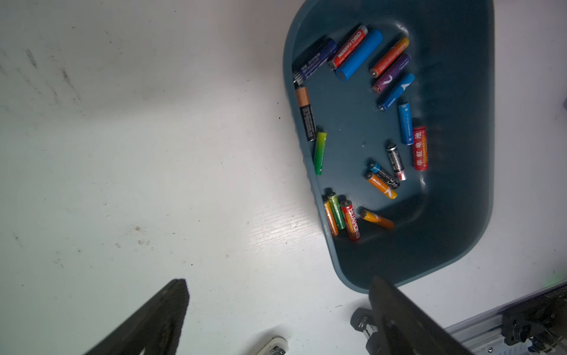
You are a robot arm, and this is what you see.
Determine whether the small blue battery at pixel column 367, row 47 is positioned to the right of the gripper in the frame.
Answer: Yes.
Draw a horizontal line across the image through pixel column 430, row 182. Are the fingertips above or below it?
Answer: Below.
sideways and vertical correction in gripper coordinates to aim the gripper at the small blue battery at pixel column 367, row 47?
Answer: Right: 0.081 m; up: 0.104 m.
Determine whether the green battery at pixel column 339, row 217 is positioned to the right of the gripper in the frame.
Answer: Yes.
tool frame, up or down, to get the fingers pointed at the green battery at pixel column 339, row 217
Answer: Down.
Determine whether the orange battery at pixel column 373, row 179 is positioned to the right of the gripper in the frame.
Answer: Yes.
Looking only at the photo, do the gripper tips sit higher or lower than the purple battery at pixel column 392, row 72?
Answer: Lower.
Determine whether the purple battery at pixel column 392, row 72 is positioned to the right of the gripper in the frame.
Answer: Yes.
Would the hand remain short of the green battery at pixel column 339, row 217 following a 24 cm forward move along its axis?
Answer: No.
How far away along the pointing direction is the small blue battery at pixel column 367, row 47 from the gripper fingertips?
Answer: Roughly 0.155 m.
